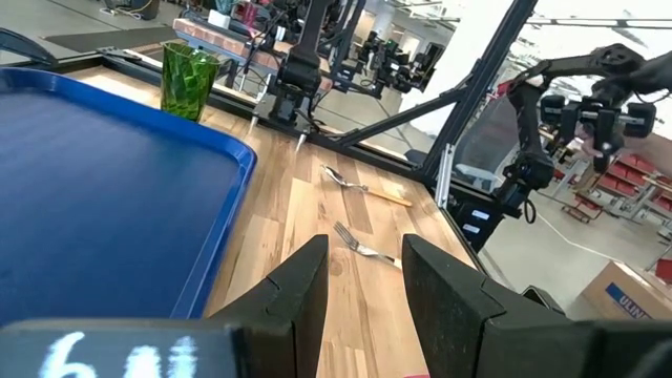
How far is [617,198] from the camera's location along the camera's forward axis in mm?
4594

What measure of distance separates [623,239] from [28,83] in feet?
20.320

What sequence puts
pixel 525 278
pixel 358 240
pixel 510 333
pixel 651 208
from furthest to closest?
pixel 651 208, pixel 525 278, pixel 358 240, pixel 510 333

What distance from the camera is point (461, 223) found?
86.9 centimetres

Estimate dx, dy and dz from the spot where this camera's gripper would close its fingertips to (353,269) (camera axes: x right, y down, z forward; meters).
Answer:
(0.008, 0.075, 0.306)

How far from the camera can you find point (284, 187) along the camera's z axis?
1.734 feet

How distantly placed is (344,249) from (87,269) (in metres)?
0.274

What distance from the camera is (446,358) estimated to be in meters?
0.075

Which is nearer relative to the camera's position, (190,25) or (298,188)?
(298,188)

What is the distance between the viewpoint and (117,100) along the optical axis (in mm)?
511

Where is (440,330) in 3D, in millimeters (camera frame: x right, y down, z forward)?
(24, 32, 78)

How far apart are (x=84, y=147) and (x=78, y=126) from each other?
5.7 centimetres

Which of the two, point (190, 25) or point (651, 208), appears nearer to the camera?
point (190, 25)

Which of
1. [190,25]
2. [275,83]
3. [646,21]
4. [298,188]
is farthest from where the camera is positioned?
[646,21]

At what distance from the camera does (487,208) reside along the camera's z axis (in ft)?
2.839

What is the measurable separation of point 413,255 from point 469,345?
0.031 metres

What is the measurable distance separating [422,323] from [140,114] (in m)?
0.566

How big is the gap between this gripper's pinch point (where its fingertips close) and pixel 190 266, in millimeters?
258

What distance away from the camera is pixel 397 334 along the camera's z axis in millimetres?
348

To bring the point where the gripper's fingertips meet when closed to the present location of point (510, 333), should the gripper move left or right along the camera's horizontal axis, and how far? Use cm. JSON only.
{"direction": "right", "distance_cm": 1.7}

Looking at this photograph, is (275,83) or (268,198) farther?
(275,83)

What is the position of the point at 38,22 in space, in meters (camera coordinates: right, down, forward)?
(-2.804, -1.586, 3.151)

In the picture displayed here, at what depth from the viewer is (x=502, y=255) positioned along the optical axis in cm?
287.1

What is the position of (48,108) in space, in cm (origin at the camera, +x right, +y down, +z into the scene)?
(-38.7, -11.2, 44.9)

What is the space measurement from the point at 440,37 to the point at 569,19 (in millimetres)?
1538

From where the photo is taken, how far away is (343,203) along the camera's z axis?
0.563m

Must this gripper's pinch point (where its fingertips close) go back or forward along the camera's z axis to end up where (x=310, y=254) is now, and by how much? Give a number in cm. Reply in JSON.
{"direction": "back", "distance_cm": 2.1}
